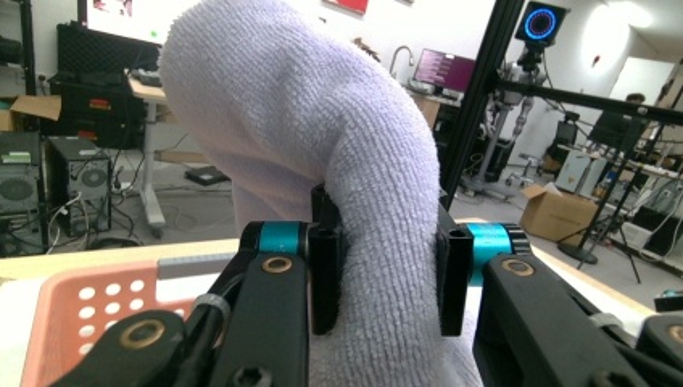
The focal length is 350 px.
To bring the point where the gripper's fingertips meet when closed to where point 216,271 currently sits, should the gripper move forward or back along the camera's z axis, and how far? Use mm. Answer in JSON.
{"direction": "forward", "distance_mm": 181}

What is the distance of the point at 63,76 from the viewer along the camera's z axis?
226.5 centimetres

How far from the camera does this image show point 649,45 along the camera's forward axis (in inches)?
172.43

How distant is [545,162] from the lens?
14.491ft

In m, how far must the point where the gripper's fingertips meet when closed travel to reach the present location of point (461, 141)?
1.554

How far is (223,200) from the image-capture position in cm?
208.1

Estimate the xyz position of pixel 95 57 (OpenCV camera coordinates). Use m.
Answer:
(-1.630, -0.903, 2.297)

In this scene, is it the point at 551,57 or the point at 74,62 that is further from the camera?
the point at 551,57

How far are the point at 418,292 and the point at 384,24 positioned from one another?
13.230ft

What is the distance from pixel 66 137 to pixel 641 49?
6.061 metres

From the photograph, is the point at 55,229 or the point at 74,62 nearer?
the point at 55,229

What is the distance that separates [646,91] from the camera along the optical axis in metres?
4.203

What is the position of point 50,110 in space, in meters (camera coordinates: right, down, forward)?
(-1.671, -0.477, 1.990)

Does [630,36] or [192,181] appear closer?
[192,181]

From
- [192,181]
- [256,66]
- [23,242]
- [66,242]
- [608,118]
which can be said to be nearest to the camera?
[256,66]

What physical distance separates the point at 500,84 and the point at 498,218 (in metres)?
1.882

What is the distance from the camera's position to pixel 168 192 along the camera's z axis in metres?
1.992

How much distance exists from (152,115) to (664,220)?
3720 millimetres

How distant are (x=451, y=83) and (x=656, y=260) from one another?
2.463m

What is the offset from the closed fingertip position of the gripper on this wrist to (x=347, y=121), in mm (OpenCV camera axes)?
(-8, -25, -27)

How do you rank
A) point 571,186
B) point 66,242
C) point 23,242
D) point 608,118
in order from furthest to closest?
1. point 571,186
2. point 608,118
3. point 66,242
4. point 23,242

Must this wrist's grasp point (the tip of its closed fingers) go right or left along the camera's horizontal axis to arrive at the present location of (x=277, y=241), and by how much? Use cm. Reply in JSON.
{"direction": "left", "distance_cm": 2.4}

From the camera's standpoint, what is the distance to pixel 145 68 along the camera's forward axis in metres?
1.682

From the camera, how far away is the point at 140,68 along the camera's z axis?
163.5 centimetres

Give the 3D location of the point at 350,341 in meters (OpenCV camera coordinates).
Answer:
(0.002, 0.031, 0.074)

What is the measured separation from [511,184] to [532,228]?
59.04 inches

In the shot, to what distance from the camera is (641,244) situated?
9.180 feet
